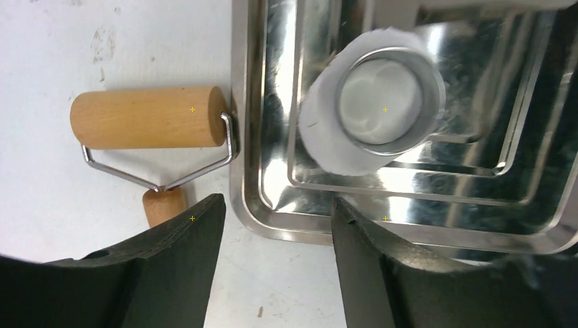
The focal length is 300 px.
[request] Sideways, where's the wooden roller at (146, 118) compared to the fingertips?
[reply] Looks like 3.3 in left.
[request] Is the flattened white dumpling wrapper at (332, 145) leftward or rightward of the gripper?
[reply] Right, no doubt.
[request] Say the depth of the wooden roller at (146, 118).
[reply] The wooden roller at (146, 118) sits about 7.2 in away.
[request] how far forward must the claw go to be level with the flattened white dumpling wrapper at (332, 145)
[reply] Roughly 2.6 in ahead of the tips.
